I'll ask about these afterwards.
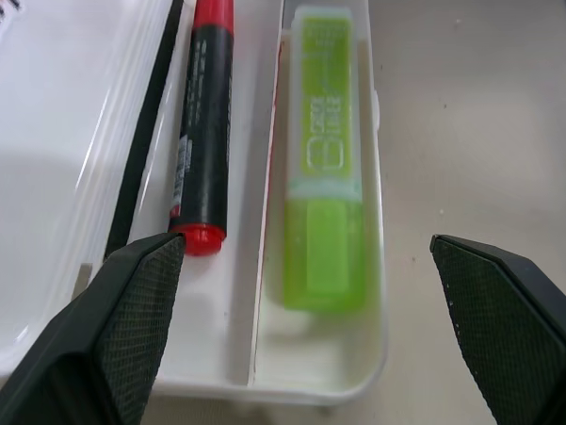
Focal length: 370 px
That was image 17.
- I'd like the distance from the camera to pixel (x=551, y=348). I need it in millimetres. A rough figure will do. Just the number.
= 57
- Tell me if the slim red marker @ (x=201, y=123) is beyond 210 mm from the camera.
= no
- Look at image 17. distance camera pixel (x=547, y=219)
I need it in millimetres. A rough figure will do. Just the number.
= 140
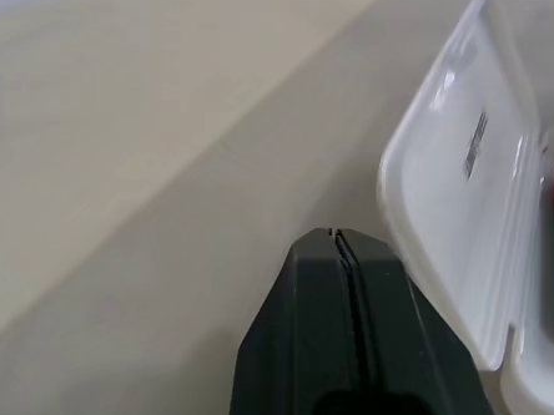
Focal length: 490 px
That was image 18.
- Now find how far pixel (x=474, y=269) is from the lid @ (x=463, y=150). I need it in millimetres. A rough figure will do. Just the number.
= 44
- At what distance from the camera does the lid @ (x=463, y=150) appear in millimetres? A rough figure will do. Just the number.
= 179
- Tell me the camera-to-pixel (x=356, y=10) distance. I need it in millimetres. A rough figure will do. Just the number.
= 481
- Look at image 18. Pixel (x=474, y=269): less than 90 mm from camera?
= no
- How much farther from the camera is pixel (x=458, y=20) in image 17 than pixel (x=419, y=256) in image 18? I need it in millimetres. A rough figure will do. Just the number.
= 52
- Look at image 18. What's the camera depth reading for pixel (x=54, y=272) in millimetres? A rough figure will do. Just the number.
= 232
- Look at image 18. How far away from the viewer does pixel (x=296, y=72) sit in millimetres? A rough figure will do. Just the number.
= 378
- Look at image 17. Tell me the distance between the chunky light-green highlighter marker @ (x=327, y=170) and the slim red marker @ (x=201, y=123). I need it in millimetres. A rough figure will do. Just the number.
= 47
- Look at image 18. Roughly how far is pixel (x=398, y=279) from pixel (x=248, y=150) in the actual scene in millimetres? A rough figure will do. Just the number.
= 236
